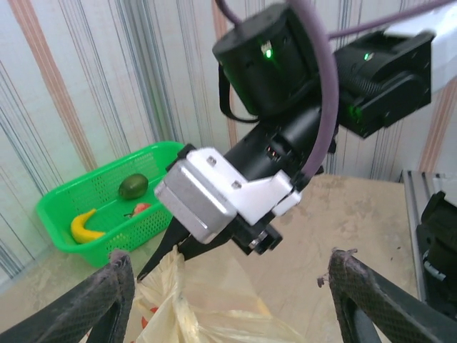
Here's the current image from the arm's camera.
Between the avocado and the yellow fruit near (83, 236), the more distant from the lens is the avocado.
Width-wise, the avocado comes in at 8 centimetres.
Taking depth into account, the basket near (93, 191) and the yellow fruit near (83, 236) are 14 centimetres apart.
